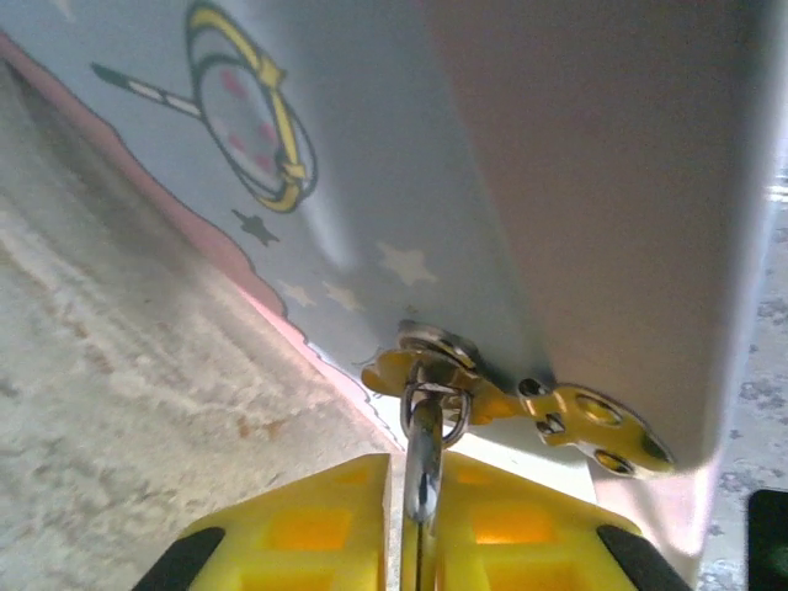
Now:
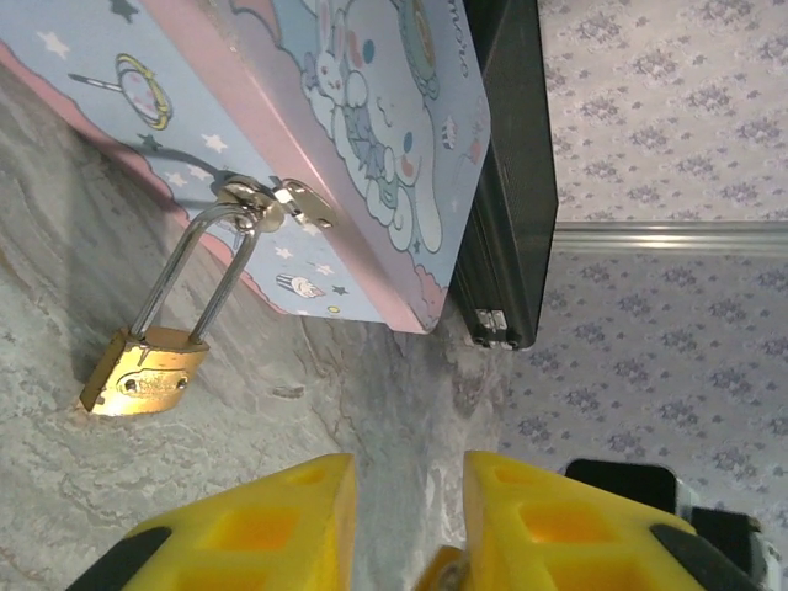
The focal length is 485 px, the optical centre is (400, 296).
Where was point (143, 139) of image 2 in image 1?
moved
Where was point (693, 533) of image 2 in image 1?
on the gripper
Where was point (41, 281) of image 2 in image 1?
[67, 273]
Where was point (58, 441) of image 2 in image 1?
[114, 556]
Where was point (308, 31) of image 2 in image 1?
out of view
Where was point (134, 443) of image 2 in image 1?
hidden
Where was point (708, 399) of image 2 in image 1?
out of view
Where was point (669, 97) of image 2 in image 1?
out of view
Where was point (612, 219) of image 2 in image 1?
out of view
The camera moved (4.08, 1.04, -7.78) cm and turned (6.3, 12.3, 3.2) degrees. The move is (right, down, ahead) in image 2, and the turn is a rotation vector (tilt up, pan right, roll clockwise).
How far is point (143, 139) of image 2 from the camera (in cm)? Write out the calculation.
Match in image 1: it moved, so can't triangulate
Depth by eye ≈ 13.2 cm
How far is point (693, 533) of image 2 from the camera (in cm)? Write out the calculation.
Match in image 1: it moves with the camera, so can't triangulate
Depth by eye ≈ 6.0 cm
